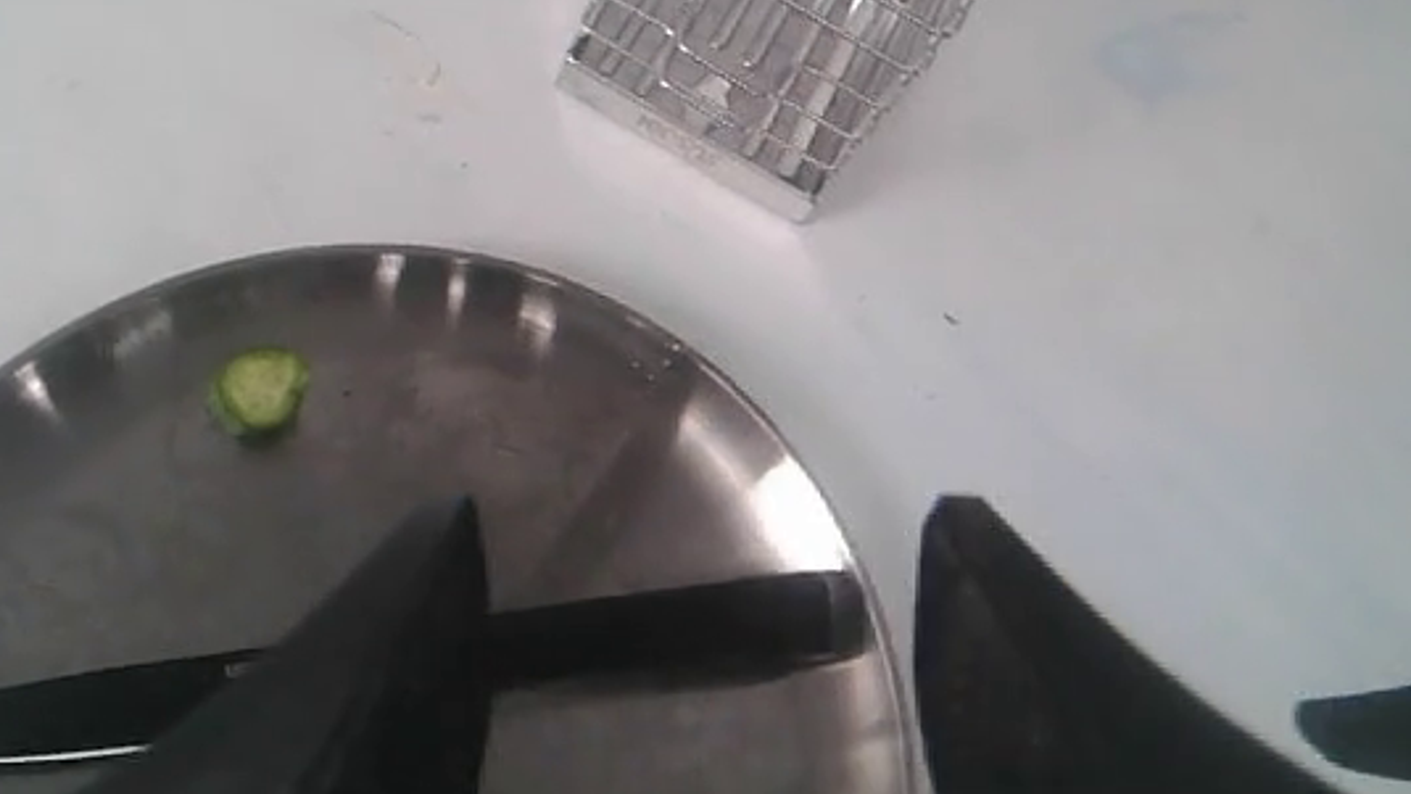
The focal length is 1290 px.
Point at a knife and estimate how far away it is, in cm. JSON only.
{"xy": [750, 629], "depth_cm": 33.2}
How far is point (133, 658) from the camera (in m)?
0.291
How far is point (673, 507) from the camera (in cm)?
35.5
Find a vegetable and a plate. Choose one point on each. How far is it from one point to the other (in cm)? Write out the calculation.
Vegetable: pixel (257, 394), depth ≈ 32.4 cm
Plate: pixel (75, 523), depth ≈ 30.1 cm
Difference across the image ≈ 4.3 cm
Depth difference = 32.4 − 30.1 = 2.3 cm
Distance = √(difference across the image² + depth difference²) = √(4.3² + 2.3²) = 4.9 cm
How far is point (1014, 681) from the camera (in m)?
0.101
